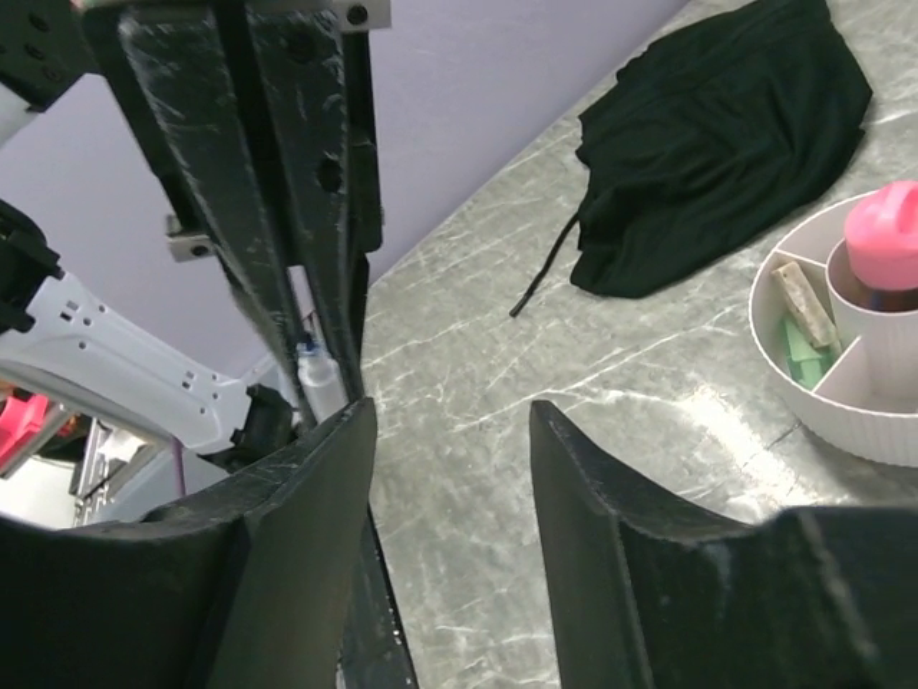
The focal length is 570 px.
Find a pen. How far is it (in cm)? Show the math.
Position in the image: (319, 379)
Opposite edges: (303, 385), (339, 372)
Size in the image = sqrt((339 - 303)**2 + (385 - 372)**2) = 38 px
Actual size ~ 1.1 cm
Depth = focal length * actual size / size in the image = 570 * 1.1 / 38 = 16.5 cm
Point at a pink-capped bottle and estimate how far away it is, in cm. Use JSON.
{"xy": [878, 237], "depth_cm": 25.9}
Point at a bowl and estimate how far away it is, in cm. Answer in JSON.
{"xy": [861, 416], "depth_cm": 28.3}
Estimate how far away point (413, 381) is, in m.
0.640
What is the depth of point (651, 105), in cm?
57.3
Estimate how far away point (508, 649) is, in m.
0.419
